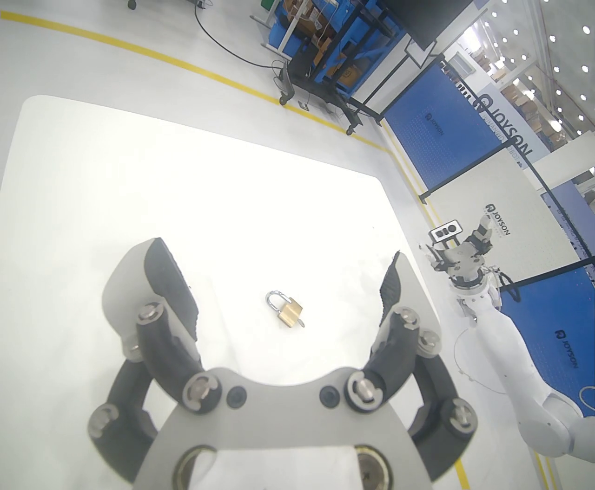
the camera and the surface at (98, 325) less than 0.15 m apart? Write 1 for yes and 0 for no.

0

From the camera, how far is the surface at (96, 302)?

0.27 m

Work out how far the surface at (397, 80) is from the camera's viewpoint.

2.86 m

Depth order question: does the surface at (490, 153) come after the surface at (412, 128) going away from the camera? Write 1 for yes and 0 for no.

0

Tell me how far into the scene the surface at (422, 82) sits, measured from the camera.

2.77 m

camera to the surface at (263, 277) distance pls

0.42 m

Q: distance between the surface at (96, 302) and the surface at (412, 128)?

3.72 m

